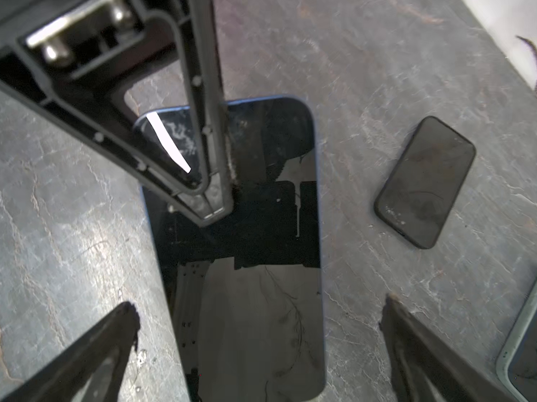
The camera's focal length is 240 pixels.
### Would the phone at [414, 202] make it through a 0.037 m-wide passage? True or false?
False.

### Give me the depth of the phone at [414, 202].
Measured from the camera, the phone at [414, 202] is 27.6 cm away.

